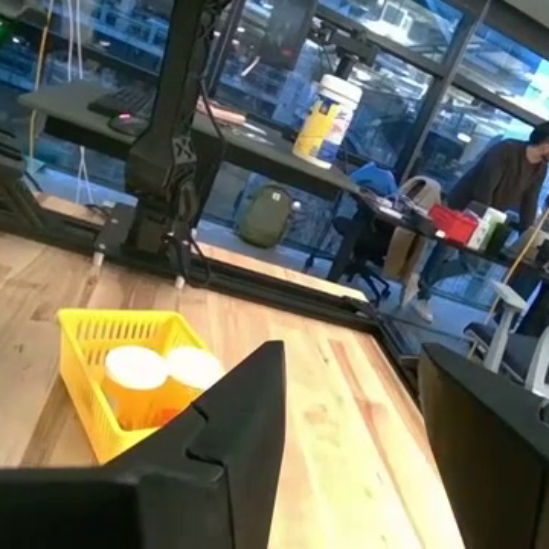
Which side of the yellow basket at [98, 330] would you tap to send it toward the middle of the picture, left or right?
Left
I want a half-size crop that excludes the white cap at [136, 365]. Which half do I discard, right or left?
Left
